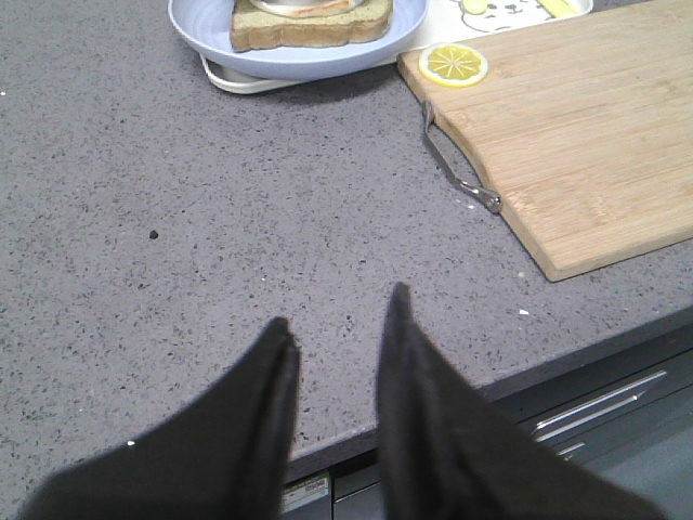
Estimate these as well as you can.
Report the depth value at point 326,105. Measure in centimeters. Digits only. 43.5
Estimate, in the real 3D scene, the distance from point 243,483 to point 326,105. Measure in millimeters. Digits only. 395
